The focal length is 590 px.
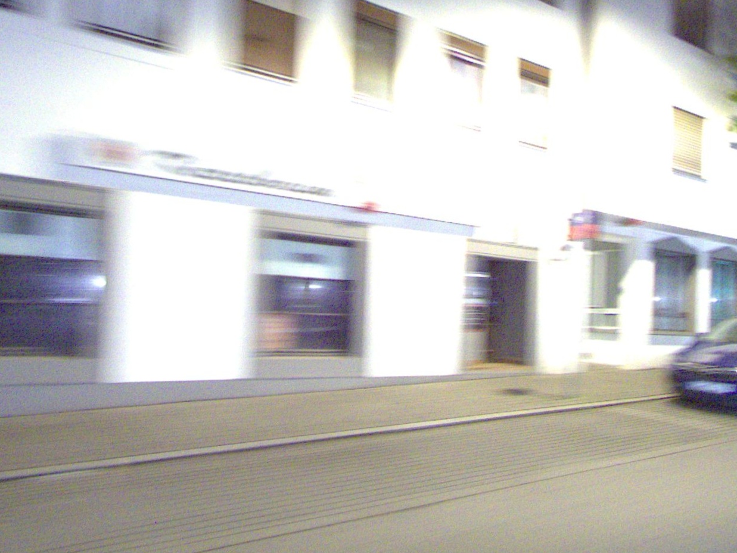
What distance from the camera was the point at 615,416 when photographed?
8.25 meters

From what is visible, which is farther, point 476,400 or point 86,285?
point 476,400

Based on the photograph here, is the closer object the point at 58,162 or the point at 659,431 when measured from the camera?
the point at 58,162

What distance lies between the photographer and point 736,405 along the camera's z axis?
30.7ft

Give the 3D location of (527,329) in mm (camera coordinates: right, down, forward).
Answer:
(3052, 988, 11774)

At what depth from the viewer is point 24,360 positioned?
21.4 ft

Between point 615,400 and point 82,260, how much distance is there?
8.00m

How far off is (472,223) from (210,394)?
5636 mm

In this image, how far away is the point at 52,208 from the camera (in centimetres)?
689

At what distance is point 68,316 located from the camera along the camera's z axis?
23.2 feet

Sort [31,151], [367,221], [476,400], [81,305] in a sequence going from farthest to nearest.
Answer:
[367,221]
[476,400]
[81,305]
[31,151]

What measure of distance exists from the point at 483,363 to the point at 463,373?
647 mm

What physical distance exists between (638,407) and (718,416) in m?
0.94

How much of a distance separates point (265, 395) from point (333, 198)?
3047mm

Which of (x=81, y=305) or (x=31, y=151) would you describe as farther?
(x=81, y=305)

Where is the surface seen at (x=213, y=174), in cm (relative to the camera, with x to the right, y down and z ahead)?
(-213, -134, 793)

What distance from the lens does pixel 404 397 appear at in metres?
8.47

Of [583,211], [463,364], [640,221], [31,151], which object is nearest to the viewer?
[31,151]

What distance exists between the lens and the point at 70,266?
7.13 meters

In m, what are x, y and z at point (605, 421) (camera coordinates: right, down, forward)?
(3.00, 1.79, 7.84)

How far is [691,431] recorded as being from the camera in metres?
7.55

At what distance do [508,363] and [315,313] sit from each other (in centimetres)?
424

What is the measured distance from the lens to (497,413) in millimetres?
7976
